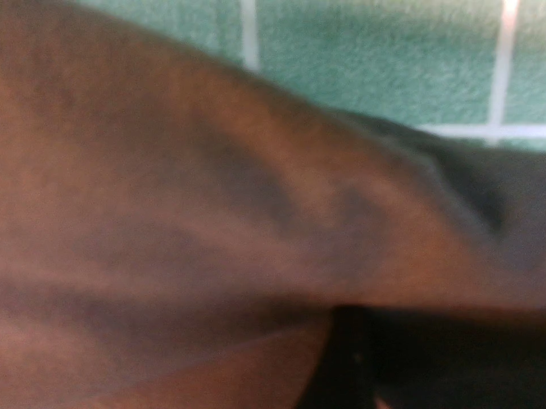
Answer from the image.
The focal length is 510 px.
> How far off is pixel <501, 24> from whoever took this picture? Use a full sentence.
The camera is separated from pixel <501, 24> by 86 mm.
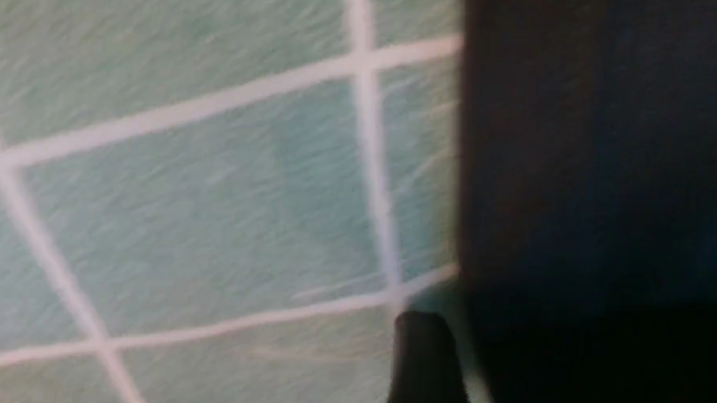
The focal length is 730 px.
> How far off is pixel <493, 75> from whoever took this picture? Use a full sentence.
The camera is separated from pixel <493, 75> by 99 mm.
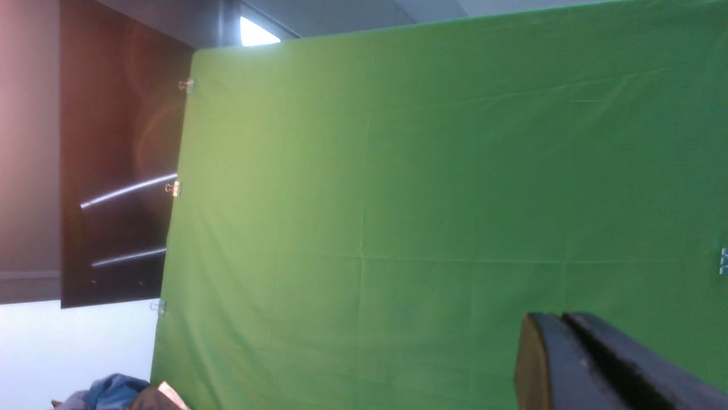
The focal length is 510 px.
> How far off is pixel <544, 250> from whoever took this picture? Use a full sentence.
The camera is separated from pixel <544, 250> by 766 mm.
